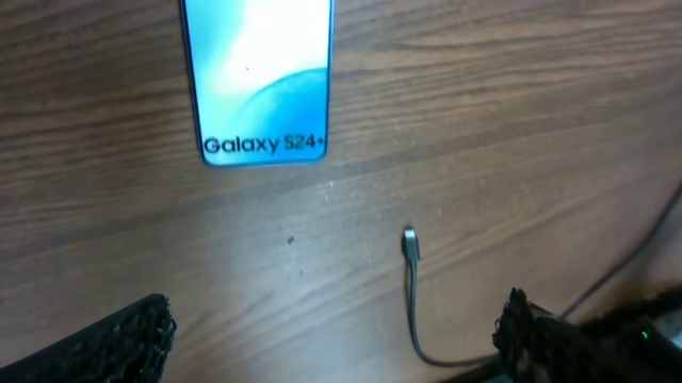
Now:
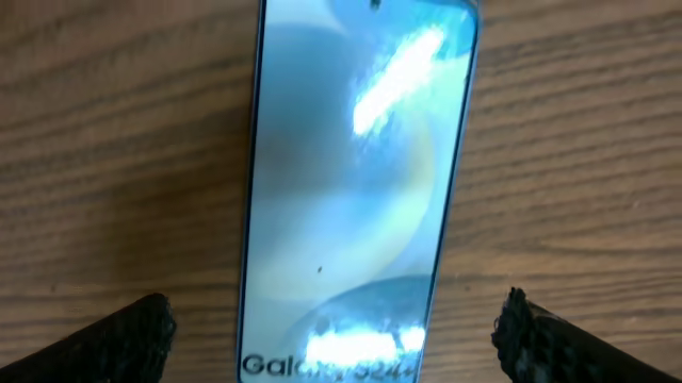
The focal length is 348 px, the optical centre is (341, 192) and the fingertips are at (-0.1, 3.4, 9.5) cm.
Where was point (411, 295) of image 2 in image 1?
[316, 80]
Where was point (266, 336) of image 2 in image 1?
[218, 122]
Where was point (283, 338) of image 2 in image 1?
[230, 122]
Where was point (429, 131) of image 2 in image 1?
out of view
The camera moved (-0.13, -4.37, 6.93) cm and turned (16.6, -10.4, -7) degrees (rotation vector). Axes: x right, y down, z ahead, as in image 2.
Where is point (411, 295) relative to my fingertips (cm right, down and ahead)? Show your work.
Match in image 1: (316, 80)
Lens distortion: small
With the camera's turn undone = (316, 80) rotated by (-16.6, 10.4, 7) degrees = (387, 186)
Parallax in y = 186 - 295 = -109 px
Pixels from centre = 186 - 192 = -6 px
Depth = (focal length × move down - pixels from centre × move ahead) / parallax = (348 × (-4.37) - (-6) × 6.93) / (-109) = (-1520.76 - (-41.58)) / (-109) = -1479.18 / (-109) = 13.6 cm
Right of the camera = (x - centre x) × depth / focal length = (411 - 341) × 13.6 / 348 = 2.7 cm
Down from the camera = (y - centre y) × depth / focal length = (295 - 192) × 13.6 / 348 = 4.0 cm
From the fingertips = (right, down, depth) - fingertips = (2.7, 4.0, 13.6) - (-0.1, 3.4, 9.5) = (2.8, 0.6, 4.1) cm
If I closed now, would that point be between the fingertips? no
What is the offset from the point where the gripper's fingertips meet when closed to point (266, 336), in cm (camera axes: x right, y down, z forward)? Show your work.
Match in image 1: (218, 122)
Lens distortion: small
With the camera's turn undone = (218, 122) rotated by (-16.6, 10.4, 7) degrees = (290, 215)
Parallax in y = 215 - 336 = -121 px
Pixels from centre = 215 - 192 = 23 px
Depth = (focal length × move down - pixels from centre × move ahead) / parallax = (348 × (-4.37) - 23 × 6.93) / (-121) = (-1520.76 - 159.39) / (-121) = -1680.15 / (-121) = 13.9 cm
Right of the camera = (x - centre x) × depth / focal length = (266 - 341) × 13.9 / 348 = -3.0 cm
Down from the camera = (y - centre y) × depth / focal length = (336 - 192) × 13.9 / 348 = 5.8 cm
From the fingertips = (right, down, depth) - fingertips = (-3.0, 5.8, 13.9) - (-0.1, 3.4, 9.5) = (-2.9, 2.4, 4.4) cm
If I closed now, would that point be between the fingertips? no
